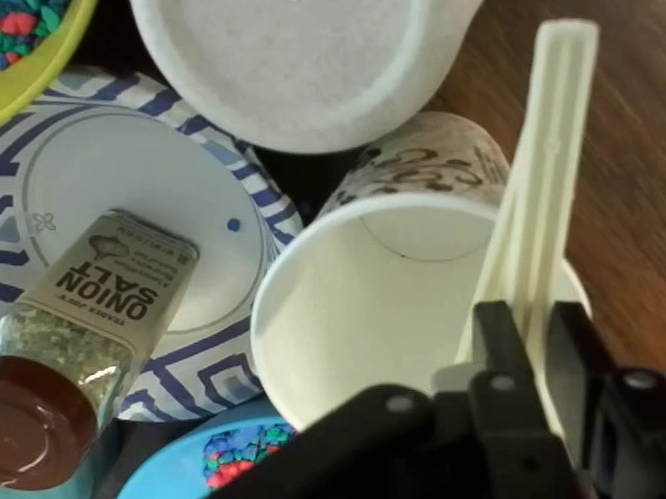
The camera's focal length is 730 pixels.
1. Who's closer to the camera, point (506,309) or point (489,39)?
Point (506,309).
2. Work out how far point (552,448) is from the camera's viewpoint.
About 3.9 inches.
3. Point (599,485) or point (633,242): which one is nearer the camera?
Point (599,485).
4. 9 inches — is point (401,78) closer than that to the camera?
Yes.
